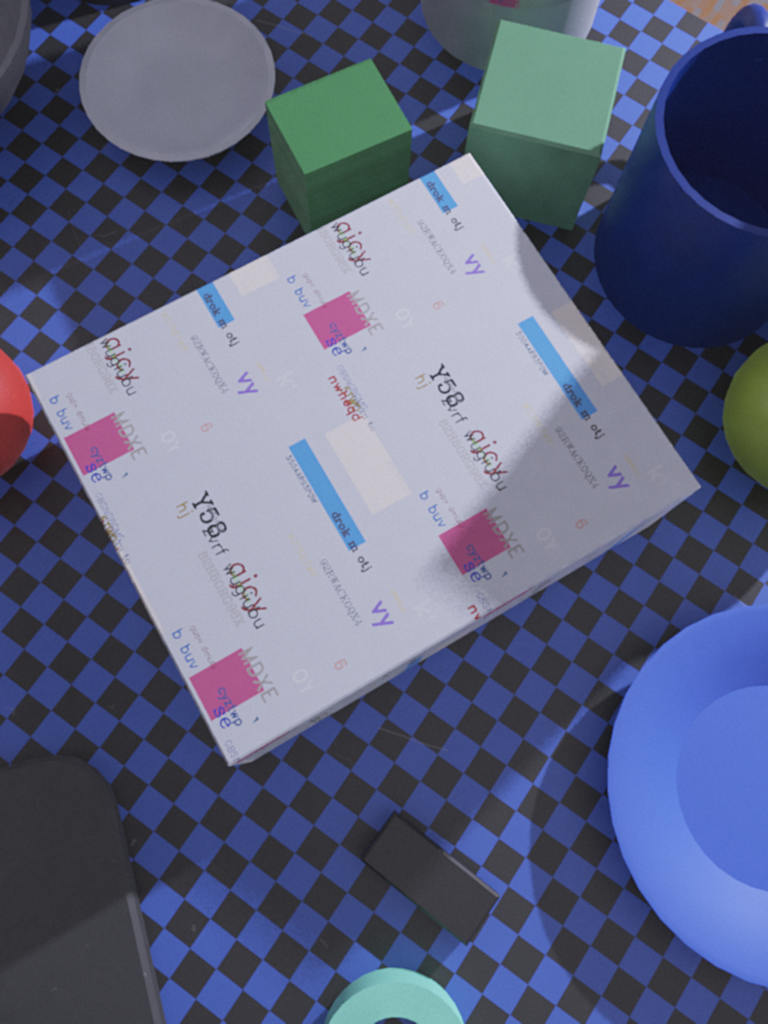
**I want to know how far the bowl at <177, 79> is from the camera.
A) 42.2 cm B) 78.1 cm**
A) 42.2 cm

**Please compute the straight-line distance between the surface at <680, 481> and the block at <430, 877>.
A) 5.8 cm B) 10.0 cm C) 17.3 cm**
C) 17.3 cm

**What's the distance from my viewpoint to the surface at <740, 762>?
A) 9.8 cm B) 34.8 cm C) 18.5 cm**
B) 34.8 cm

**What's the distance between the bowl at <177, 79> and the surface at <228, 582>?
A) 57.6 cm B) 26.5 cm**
B) 26.5 cm

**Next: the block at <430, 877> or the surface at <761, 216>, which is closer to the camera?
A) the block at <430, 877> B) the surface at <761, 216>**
A) the block at <430, 877>

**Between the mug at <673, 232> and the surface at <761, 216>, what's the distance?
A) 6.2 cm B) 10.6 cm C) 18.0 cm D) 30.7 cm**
B) 10.6 cm

